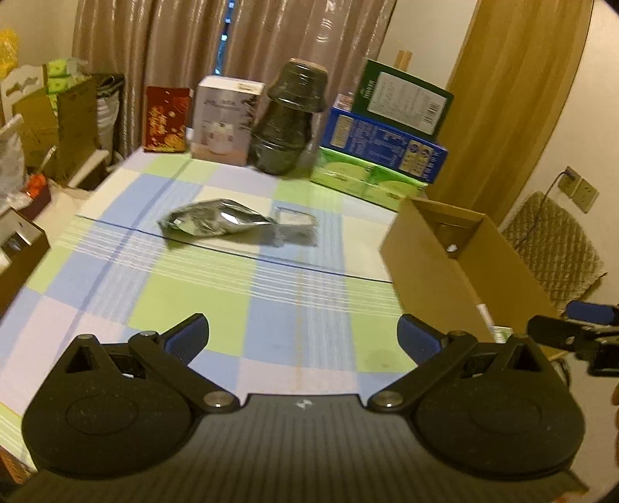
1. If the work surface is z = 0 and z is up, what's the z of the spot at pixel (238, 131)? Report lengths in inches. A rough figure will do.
approx. 3 inches
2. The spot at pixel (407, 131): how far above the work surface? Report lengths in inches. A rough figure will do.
approx. 8 inches
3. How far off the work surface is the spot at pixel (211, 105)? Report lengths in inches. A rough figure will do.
approx. 5 inches
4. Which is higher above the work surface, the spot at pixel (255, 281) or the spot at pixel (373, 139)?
the spot at pixel (373, 139)
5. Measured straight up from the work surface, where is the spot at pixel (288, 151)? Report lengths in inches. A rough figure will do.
approx. 3 inches
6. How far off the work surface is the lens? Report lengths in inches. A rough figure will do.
approx. 12 inches
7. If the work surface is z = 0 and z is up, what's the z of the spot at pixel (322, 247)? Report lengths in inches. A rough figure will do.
approx. 0 inches
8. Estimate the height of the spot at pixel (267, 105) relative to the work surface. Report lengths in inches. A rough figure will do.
approx. 6 inches
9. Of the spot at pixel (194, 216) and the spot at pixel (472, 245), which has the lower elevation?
the spot at pixel (194, 216)
